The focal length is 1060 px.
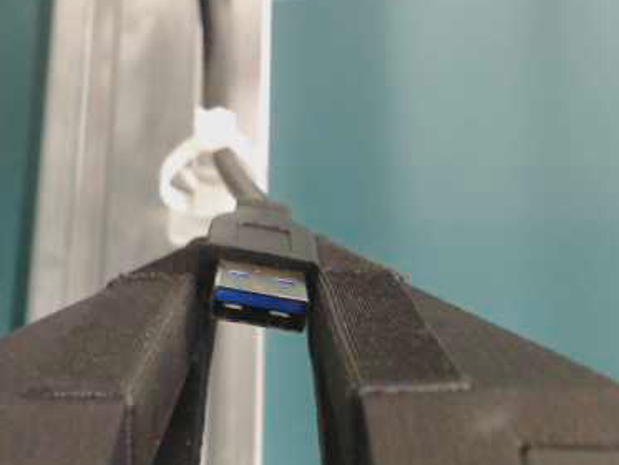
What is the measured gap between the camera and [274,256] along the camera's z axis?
0.149 m

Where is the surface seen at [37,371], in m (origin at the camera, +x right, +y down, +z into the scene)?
(-0.025, 0.013, 0.097)

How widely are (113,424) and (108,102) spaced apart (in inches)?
8.18

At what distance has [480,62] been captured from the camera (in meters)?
0.321

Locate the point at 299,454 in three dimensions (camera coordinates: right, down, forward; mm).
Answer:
(-3, 59, 281)

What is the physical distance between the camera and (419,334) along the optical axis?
108mm

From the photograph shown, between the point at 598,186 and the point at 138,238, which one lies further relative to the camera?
the point at 598,186

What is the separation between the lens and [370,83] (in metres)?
0.316

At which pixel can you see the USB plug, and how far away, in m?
(263, 289), 0.144 m

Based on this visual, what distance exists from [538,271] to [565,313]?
1.4 centimetres

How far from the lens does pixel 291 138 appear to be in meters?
0.309

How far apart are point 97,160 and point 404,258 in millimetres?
90

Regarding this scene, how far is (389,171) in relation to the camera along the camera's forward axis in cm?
30.8

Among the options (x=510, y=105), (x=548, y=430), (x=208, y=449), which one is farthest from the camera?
(x=510, y=105)

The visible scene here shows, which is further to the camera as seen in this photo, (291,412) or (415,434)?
(291,412)

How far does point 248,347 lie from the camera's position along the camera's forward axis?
10.58 inches

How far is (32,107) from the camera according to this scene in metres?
0.305

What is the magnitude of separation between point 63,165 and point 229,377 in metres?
0.071
